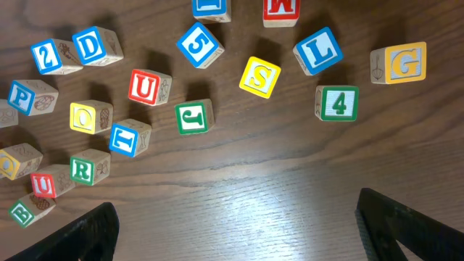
**A pointer held at the yellow-faced cube @ (262,72) should indicate the red-framed cube @ (150,83). Which way in the image does it aim horizontally, left or right?
[A] right
[B] left**
B

**Suppose someone at the camera is told the yellow-faced cube @ (262,72) is rightward of the red-framed cube @ (150,83). Were they told the truth?
[A] yes
[B] no**
A

